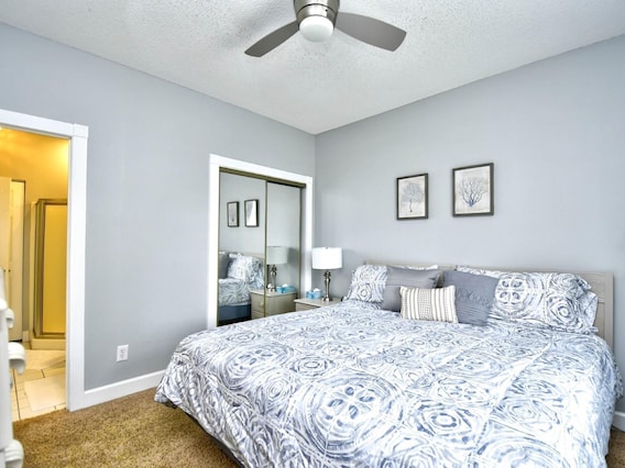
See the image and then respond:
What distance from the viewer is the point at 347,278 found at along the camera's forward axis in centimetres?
390

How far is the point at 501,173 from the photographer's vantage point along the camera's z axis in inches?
106

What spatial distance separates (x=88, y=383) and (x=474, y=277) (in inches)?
119

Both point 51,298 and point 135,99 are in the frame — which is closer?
point 135,99

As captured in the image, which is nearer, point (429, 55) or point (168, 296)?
point (429, 55)

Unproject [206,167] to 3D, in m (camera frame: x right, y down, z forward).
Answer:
(-1.02, -0.64, 3.20)

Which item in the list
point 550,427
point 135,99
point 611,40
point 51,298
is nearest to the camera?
point 550,427

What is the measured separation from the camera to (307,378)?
1408 millimetres

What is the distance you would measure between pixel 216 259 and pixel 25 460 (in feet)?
6.00

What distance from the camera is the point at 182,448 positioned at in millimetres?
1984

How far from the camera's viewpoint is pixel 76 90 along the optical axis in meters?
2.49

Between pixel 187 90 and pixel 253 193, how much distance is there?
3.86ft

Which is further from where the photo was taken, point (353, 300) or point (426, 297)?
point (353, 300)

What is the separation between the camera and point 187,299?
3063 millimetres

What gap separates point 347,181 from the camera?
12.9 feet

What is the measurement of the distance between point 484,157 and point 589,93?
30.9 inches

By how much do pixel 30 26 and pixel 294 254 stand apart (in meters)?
3.03

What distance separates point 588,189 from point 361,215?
2045 millimetres

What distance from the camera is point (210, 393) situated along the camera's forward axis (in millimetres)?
1720

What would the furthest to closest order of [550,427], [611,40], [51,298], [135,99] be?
[51,298]
[135,99]
[611,40]
[550,427]

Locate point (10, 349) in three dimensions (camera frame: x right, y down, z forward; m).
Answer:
(-0.70, 0.27, 0.78)

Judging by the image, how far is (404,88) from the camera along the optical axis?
3000 mm

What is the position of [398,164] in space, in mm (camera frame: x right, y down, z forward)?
(914, -736, 3422)
